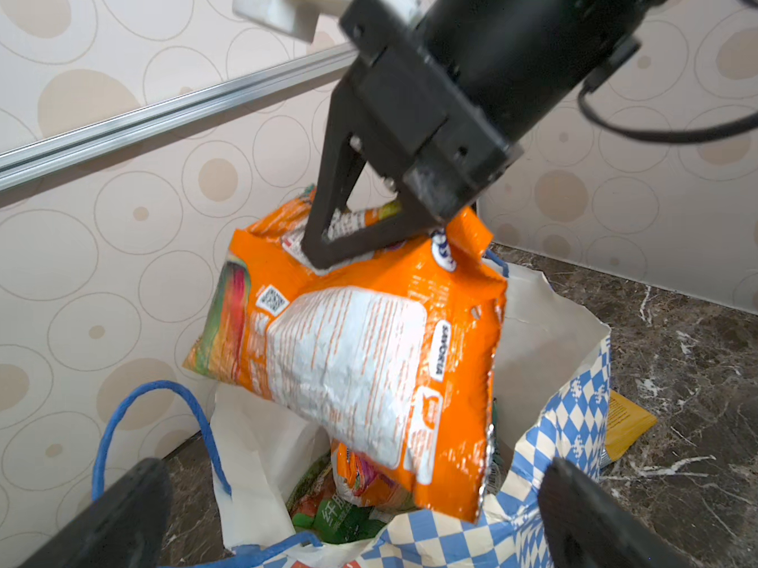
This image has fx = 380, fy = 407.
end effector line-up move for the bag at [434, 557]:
right: 36 mm / down: 108 mm
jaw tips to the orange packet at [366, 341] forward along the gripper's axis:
53 mm
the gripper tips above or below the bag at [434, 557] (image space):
above
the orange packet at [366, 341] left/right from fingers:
right: 4 mm
